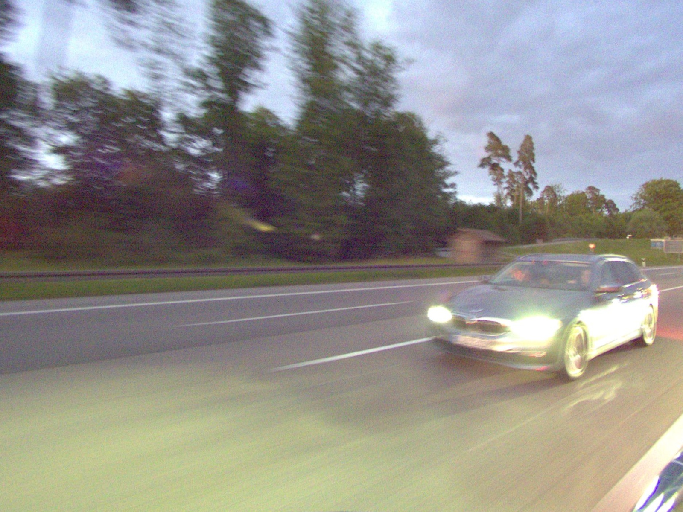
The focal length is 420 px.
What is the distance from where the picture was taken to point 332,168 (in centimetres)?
3301

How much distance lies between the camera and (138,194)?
202 ft

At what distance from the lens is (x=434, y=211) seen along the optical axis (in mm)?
50551

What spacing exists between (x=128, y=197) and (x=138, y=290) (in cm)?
5154

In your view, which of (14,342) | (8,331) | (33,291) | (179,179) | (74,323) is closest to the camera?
(14,342)

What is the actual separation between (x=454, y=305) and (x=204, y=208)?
62.0 meters

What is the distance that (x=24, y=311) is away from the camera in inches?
393

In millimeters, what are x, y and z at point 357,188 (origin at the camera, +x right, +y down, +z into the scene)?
(1536, -6347, 41469)

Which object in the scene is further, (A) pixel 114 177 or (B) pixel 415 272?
(A) pixel 114 177

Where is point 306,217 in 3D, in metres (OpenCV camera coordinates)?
(-2.71, -2.87, 33.02)

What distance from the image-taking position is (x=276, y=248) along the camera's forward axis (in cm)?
4371

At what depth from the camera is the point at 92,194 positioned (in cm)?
6823

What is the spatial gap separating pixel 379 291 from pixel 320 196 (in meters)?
21.3

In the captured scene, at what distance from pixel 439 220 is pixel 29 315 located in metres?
47.7

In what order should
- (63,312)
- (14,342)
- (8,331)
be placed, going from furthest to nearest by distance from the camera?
1. (63,312)
2. (8,331)
3. (14,342)

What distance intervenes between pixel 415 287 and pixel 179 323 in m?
10.6

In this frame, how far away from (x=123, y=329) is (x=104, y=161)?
67027mm

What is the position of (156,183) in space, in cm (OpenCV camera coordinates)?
(-1507, -569, 3464)

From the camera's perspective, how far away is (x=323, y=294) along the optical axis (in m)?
14.6

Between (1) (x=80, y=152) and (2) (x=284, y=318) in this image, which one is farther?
(1) (x=80, y=152)

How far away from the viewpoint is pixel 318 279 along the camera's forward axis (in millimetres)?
20236

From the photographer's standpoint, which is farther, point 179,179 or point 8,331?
point 179,179

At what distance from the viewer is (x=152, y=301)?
478 inches
